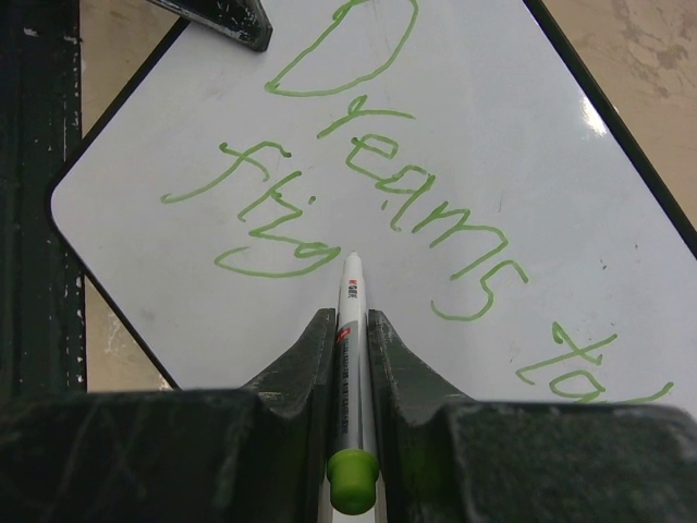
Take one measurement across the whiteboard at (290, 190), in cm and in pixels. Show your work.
Physical size: about 32.2 cm
Endpoints: (64, 178), (663, 210)
Size in pixels = sqrt((663 - 64)^2 + (210 - 178)^2) = 600 px
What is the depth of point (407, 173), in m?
0.198
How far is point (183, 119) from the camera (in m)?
0.224
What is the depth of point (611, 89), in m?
0.466
